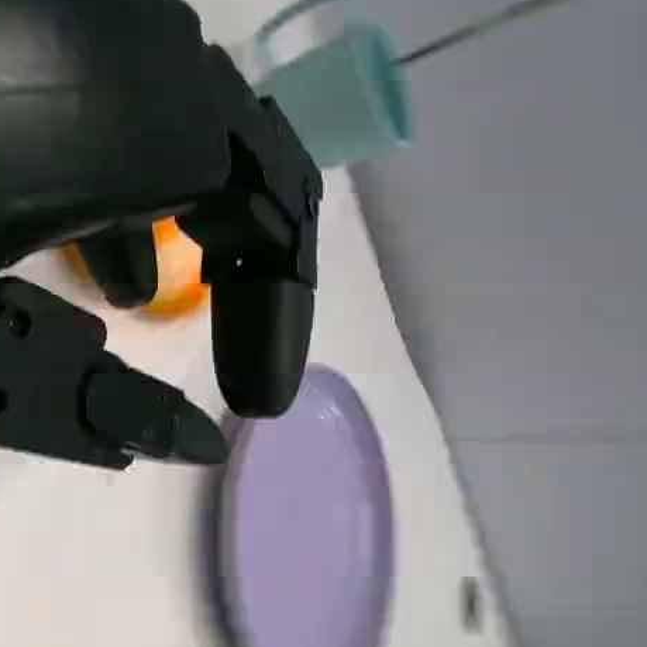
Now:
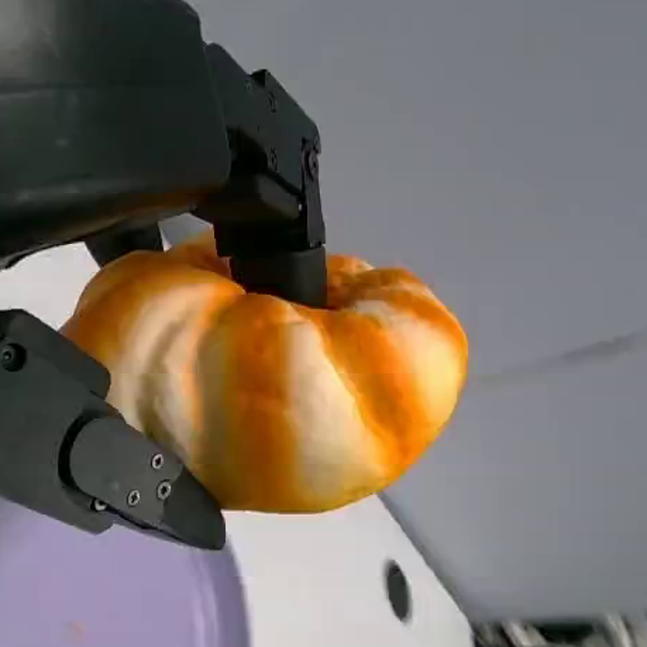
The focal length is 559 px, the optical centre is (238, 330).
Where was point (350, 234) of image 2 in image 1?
[519, 272]
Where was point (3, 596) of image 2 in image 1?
[254, 458]
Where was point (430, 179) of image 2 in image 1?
[609, 244]
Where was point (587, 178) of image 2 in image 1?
out of view
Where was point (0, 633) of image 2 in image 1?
[250, 482]
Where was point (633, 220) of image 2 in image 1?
out of view
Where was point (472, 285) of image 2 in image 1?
[616, 344]
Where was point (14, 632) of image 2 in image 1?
[255, 486]
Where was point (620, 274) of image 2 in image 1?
out of view
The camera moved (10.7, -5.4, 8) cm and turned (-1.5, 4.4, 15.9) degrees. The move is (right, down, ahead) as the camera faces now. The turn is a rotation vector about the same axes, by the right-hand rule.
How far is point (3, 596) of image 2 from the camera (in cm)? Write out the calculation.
Match in image 1: (254, 458)
Lens distortion: small
Without the rotation = (254, 458) rotated by (1.5, -4.4, -15.9) degrees = (244, 439)
Shift in x = 244 - 3 = 241 px
Pixels from centre = 244 - 238 = 6 px
Depth = (focal length * move right - pixels from centre * move ahead) / shift = (559 * 10.7 - 6 * 8) / 241 = (5981.3 - 48) / 241 = 5933.3 / 241 = 24.6 cm
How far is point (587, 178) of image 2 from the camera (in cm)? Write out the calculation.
Match in image 1: out of view, so can't triangulate
Depth by eye ~ 38.6 cm
